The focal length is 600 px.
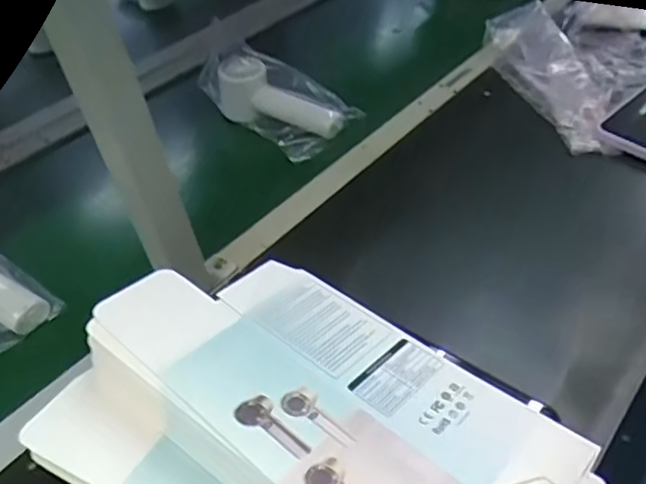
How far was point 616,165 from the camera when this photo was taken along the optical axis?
1.978 feet

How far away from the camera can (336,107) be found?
0.699 m

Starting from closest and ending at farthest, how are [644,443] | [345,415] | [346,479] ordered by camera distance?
[346,479] → [345,415] → [644,443]

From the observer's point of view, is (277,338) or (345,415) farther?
(277,338)

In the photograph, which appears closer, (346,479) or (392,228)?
(346,479)

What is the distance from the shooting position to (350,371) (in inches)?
12.60

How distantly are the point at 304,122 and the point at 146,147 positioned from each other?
0.308m

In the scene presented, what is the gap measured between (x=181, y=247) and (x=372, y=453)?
0.817 ft

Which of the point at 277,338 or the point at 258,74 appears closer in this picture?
the point at 277,338

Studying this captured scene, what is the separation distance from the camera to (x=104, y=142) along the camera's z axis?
1.310 feet

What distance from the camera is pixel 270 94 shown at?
70.4 cm

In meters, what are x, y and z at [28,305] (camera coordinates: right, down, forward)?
(-0.242, 0.053, 0.492)

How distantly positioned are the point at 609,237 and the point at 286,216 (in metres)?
0.398

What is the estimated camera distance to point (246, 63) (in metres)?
0.713

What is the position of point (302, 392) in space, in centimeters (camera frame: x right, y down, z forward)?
(-1.0, 7.7, 30.9)

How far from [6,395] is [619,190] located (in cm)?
77.4

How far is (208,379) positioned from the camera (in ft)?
1.036

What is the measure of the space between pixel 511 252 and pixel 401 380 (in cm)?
53.3

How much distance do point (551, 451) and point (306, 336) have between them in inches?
5.44

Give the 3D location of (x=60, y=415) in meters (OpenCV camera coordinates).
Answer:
(-0.151, 0.100, 0.345)

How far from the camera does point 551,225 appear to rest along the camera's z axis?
0.737m

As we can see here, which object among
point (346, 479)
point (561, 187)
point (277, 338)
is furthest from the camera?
point (561, 187)

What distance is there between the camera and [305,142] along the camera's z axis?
67.1cm
